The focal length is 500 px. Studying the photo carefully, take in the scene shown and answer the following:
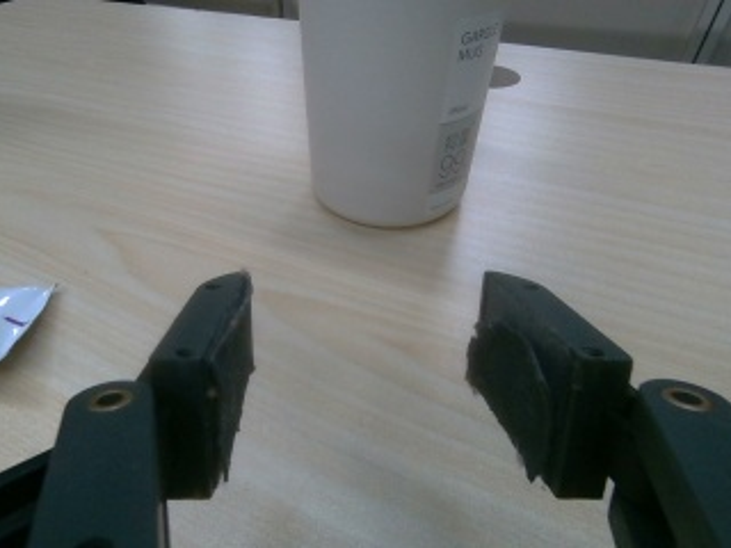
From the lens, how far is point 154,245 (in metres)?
0.20

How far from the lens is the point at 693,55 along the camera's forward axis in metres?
1.26

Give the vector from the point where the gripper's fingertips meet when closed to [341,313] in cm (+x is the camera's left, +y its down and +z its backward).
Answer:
(0.7, 0.8, -6.3)

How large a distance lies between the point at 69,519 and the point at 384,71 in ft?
0.51

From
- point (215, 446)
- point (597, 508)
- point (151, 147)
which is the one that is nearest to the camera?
point (215, 446)

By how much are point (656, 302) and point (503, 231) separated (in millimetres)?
61

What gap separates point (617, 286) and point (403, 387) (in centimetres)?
9.5

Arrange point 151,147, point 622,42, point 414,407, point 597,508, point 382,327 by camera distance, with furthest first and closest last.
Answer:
point 622,42 > point 151,147 > point 382,327 > point 414,407 > point 597,508

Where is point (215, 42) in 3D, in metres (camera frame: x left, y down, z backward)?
(0.124, -0.193, -0.401)

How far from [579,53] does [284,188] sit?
281 millimetres

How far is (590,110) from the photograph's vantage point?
1.022 ft

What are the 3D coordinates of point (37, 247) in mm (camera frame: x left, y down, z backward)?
(137, -11, -195)

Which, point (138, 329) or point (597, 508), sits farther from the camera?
point (138, 329)

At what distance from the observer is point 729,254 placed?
21.0 cm

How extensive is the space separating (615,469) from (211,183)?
209 mm

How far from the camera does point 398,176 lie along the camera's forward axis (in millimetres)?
194

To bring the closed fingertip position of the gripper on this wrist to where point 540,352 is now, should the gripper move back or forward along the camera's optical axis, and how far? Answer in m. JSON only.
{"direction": "back", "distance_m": 0.030}

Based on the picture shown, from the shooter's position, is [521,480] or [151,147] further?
[151,147]

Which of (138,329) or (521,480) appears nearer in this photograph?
(521,480)

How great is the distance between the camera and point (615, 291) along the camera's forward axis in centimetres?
19.1

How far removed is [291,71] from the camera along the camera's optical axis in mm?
352

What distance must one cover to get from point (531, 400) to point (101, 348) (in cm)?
13.7

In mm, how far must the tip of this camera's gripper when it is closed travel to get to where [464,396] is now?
59

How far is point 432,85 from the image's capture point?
0.17m

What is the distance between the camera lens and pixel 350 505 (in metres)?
0.12

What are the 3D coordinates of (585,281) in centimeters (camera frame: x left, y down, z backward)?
(-8.2, 0.3, -19.4)

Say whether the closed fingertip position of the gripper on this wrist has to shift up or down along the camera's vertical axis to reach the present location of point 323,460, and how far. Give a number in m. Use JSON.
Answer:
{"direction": "down", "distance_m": 0.044}
